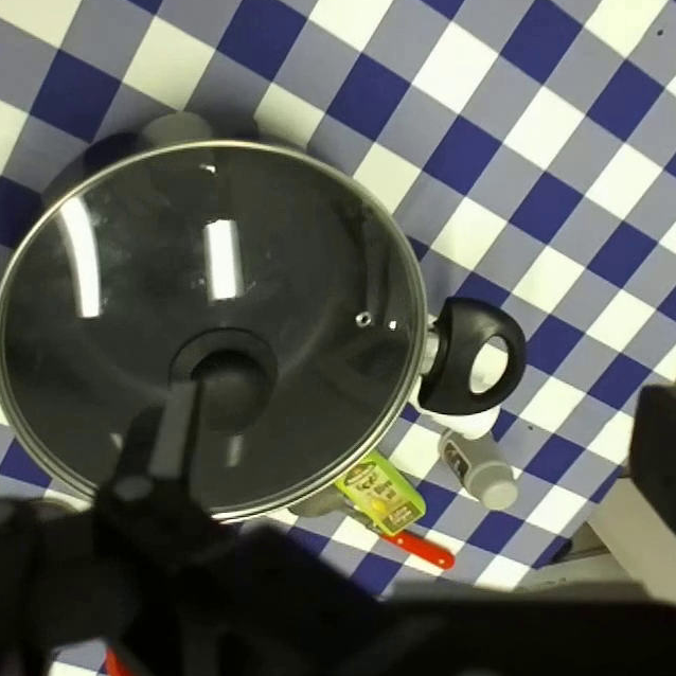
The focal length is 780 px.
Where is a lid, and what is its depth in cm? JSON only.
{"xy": [219, 252], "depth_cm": 41.0}
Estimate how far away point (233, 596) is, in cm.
8.8
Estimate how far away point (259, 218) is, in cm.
40.8
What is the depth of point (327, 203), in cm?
41.3
